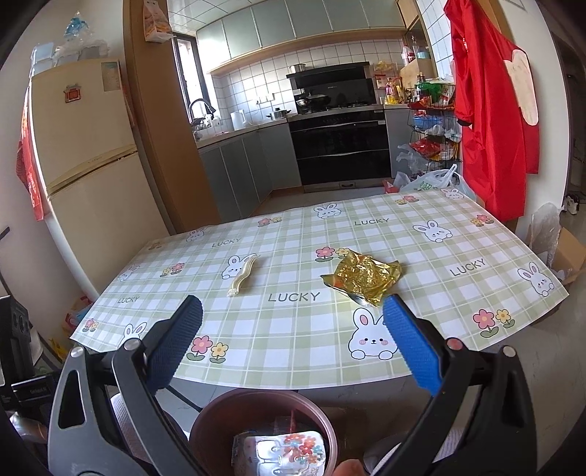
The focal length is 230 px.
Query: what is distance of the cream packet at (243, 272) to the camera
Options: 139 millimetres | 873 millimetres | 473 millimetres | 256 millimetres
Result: 473 millimetres
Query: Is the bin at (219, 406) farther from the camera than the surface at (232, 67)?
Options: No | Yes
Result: No
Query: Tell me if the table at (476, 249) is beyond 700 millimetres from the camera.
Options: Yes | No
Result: No
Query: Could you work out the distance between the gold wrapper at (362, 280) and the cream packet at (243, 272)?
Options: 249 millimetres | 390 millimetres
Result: 249 millimetres
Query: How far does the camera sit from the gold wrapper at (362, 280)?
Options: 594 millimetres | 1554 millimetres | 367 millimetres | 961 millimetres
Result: 367 millimetres
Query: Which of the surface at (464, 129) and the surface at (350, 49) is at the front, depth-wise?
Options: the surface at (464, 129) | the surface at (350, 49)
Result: the surface at (464, 129)
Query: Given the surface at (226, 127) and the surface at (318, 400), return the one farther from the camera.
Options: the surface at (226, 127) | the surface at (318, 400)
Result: the surface at (226, 127)
